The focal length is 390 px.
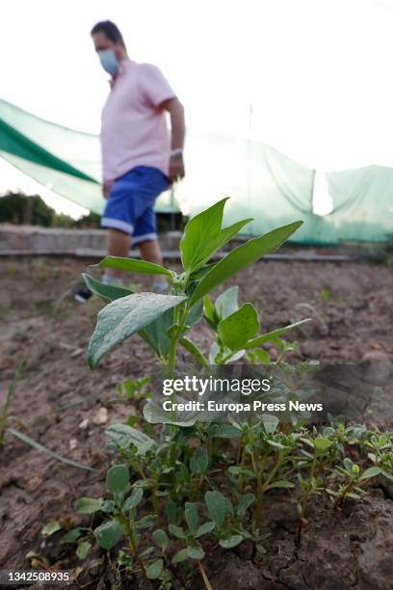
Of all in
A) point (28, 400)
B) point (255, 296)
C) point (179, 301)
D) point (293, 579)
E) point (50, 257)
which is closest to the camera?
point (179, 301)

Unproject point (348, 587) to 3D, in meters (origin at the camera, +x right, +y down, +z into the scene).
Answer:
(0.20, 0.39, 0.52)

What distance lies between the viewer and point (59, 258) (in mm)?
3838

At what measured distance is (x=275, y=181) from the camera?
161 inches

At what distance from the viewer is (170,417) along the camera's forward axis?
61 centimetres

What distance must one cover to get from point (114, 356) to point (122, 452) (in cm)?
80

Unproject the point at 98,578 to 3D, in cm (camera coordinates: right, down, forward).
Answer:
(-16, 47, 64)

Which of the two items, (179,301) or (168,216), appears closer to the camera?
(179,301)

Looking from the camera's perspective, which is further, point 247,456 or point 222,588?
point 247,456

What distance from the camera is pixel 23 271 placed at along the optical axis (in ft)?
11.1

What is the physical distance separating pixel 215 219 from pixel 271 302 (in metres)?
1.66

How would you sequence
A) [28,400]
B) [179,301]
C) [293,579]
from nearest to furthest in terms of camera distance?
[179,301]
[293,579]
[28,400]

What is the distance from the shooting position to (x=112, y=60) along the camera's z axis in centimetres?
226

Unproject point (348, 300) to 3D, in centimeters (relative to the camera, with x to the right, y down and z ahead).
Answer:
(88, 3, 228)

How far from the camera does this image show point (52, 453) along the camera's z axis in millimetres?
868

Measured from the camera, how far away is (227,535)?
0.56m

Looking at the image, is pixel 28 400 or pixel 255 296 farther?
pixel 255 296

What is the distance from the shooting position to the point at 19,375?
158 cm

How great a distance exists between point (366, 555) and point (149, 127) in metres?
2.13

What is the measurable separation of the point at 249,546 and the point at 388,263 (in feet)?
13.0

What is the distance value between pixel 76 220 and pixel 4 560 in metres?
4.28

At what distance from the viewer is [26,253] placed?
3779mm

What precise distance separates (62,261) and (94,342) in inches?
141
